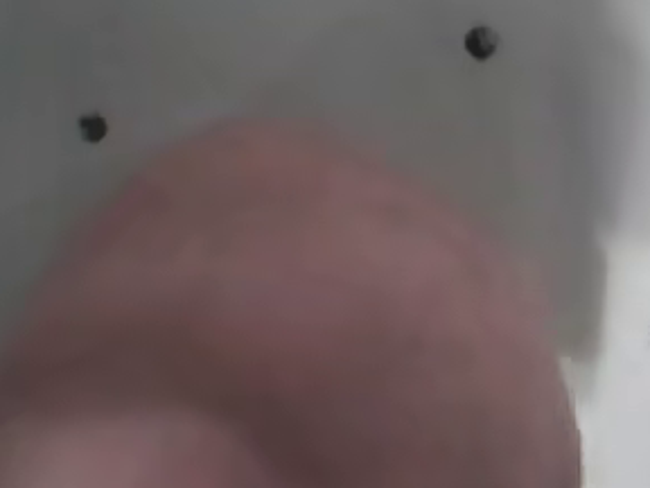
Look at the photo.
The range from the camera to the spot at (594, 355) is 15.6 cm.
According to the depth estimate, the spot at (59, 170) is 14.6 cm from the camera.
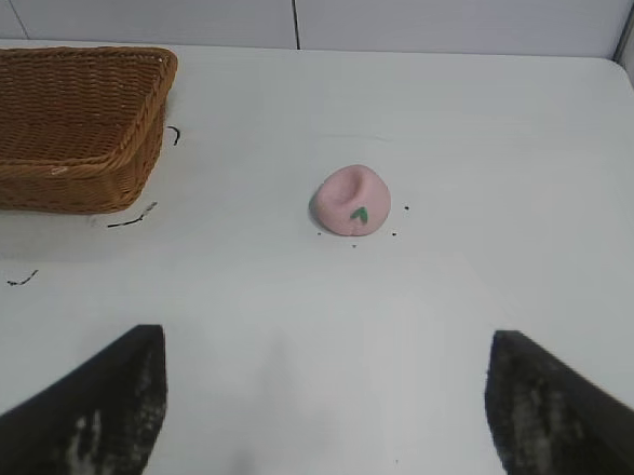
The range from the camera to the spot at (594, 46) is 65.4 cm.
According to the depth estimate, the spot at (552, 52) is 66.6 cm from the camera.
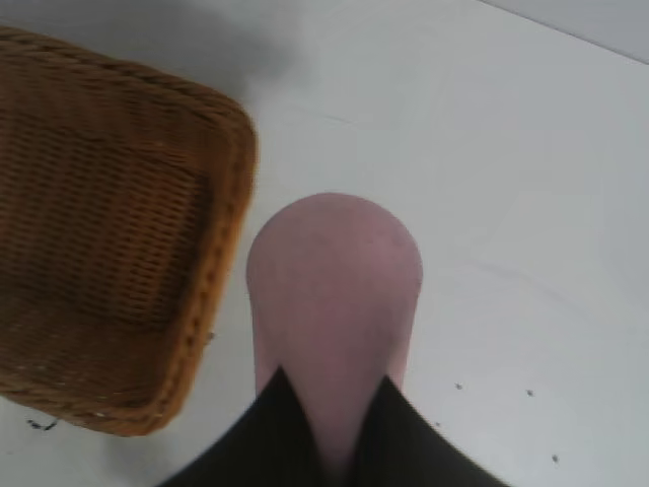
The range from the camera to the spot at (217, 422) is 35.1 cm.
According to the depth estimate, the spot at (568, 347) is 35.5 cm from the camera.
